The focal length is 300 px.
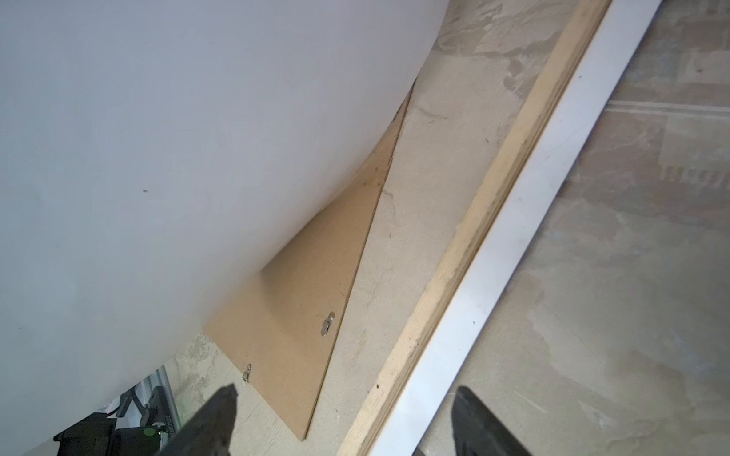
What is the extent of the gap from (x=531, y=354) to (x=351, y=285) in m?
0.150

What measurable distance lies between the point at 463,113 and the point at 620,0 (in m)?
0.111

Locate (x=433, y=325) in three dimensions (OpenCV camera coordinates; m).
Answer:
(0.048, 0.066, 0.218)

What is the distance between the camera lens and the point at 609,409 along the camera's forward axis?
15.6 centimetres

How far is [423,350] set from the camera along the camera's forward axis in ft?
0.717

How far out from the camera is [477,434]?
3.05 inches

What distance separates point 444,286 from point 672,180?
0.129 metres

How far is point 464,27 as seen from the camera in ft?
0.965

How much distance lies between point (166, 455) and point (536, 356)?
187mm

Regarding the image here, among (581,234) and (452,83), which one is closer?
(581,234)

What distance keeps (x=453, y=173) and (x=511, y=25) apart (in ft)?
0.413

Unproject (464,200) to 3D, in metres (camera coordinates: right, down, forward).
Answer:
(0.076, -0.020, 0.240)

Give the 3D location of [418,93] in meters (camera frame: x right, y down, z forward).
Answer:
(0.052, -0.124, 0.303)

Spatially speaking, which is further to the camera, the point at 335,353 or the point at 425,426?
the point at 335,353

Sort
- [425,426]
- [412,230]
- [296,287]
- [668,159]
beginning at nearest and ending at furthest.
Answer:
[668,159] → [425,426] → [412,230] → [296,287]

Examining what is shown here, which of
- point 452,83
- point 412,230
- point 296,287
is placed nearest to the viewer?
point 412,230

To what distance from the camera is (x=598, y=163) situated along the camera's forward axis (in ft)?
0.629

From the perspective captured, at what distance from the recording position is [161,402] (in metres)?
0.451

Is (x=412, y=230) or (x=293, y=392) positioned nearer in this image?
(x=412, y=230)

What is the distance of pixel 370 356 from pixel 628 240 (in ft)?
0.602

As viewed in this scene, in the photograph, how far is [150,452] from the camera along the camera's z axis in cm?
37.8

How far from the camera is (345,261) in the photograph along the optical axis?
0.294 m

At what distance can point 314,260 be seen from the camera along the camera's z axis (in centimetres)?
32.4
